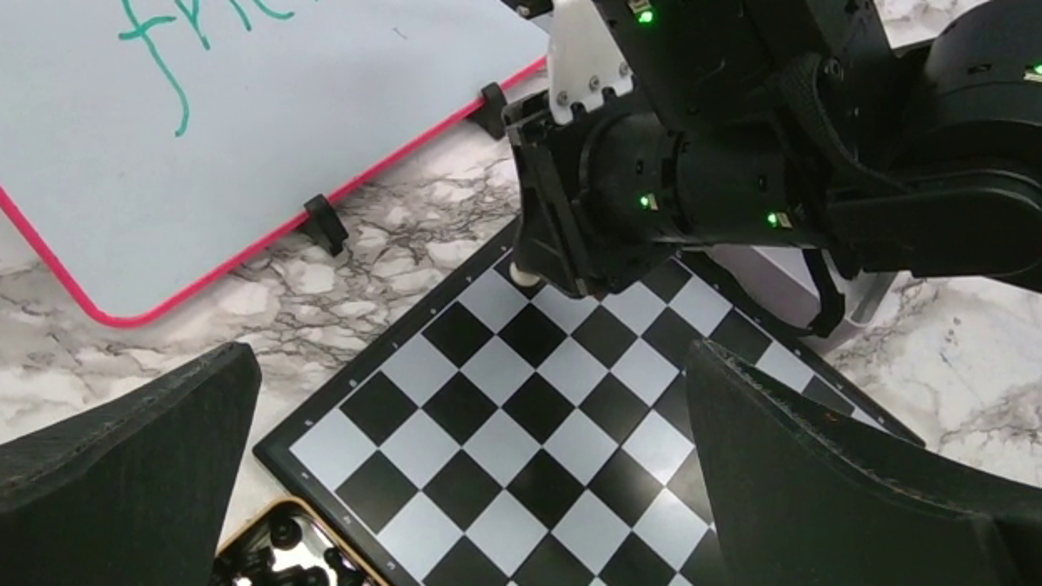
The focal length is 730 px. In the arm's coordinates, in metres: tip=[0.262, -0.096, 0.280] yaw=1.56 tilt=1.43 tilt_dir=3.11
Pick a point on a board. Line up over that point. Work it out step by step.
Board: pixel (181, 32)
Where the gripper would land: (401, 565)
Gap right in the image ≈ -0.136 m
Gap up in the image ≈ 0.236 m
Image right, in the arm's axes = (cos(yaw), sin(yaw)) = (cos(1.56), sin(1.56)) = (0.011, 1.000)
Image up, in the arm's axes = (-sin(yaw), cos(yaw)) = (-1.000, 0.011)
Move = gap right × image right + gap up × image up = -0.136 × (0.011, 1.000) + 0.236 × (-1.000, 0.011) = (-0.237, -0.133) m
Goal = tip + move = (0.262, -0.096) + (-0.237, -0.133) = (0.025, -0.229) m
Length of the move = √((-0.237)² + (-0.133)²) = 0.272 m
Lined up before the move (within 0.02 m)? 0.272 ≥ 0.02, so no
